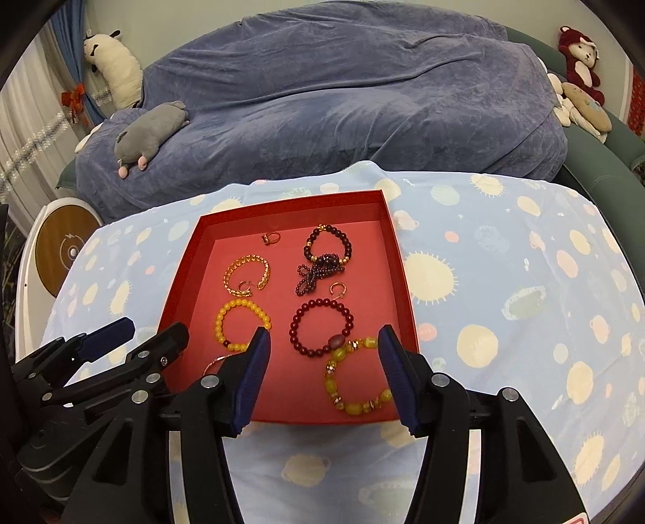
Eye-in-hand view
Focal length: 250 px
How far away from the viewer does the point at (500, 272) sit? Measure in centimeters. Round it. Tell me briefly.
Approximately 25 cm.
Report the point-to-point distance between the point at (204, 321) and the point at (500, 272). Measure in centimeters. Round it. Tell me briefly.
It comes to 36 cm.
Does the point at (206, 321) appear closer to the camera than the point at (388, 200) in this picture?
Yes.
How far is the point at (196, 342) to the point at (206, 321)? Measure in centimeters. Round it. Tell me briefly.
It comes to 3 cm.
Depth estimate for the point at (417, 82), please. Measure in centimeters. Round it. Tell me briefly.
Estimated at 80 cm.
Compute the depth of the point at (433, 260) in camera coordinates. Measure in centimeters. Round it. Tell me briefly.
Around 27 cm.
The point at (204, 321) is how far from the camera? Measure in centimeters. Round it. Tell me briefly.
Estimated at 27 cm.
Let me know the depth of the point at (196, 342). Measure in centimeters. Round it. Tell me briefly.
About 25 cm.
